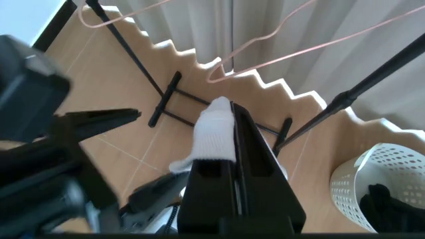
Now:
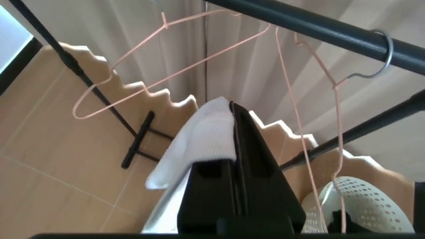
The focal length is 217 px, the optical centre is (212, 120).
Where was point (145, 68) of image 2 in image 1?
[173, 24]
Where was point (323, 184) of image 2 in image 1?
[360, 153]
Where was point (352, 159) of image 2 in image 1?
[399, 133]
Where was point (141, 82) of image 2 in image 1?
[170, 40]
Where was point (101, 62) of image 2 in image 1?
[131, 24]
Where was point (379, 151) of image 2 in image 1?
out of view
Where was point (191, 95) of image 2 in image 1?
[218, 58]
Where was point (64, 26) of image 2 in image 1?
out of view
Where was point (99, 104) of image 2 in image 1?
[131, 63]
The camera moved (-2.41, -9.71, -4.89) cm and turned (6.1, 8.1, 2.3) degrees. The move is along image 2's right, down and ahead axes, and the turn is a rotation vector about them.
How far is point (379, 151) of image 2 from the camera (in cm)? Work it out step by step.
In image 1: out of view, so can't triangulate
Depth by eye ≈ 115.4 cm
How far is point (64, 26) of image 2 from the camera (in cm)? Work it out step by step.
In image 1: out of view, so can't triangulate
Depth by eye ≈ 130.8 cm
